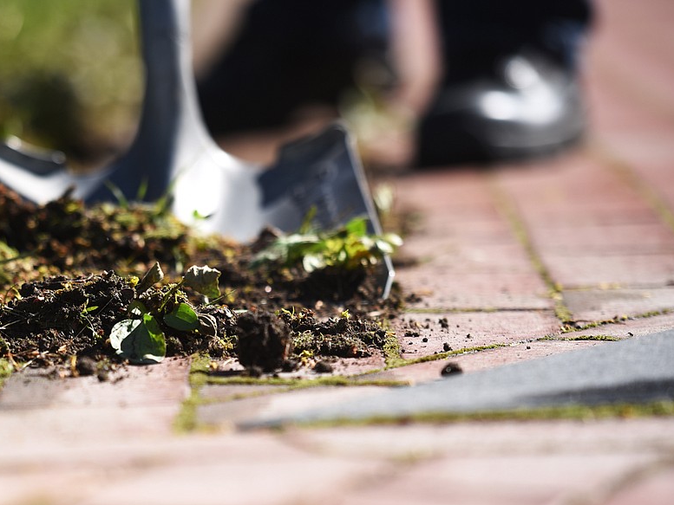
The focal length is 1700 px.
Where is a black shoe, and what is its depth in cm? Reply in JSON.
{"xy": [501, 113], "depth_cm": 123.9}
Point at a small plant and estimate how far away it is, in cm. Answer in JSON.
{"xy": [330, 249], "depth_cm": 92.1}
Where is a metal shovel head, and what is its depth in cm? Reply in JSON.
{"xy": [209, 184], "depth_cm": 106.9}
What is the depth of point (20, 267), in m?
0.942
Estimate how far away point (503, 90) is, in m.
1.249
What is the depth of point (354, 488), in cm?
69.8
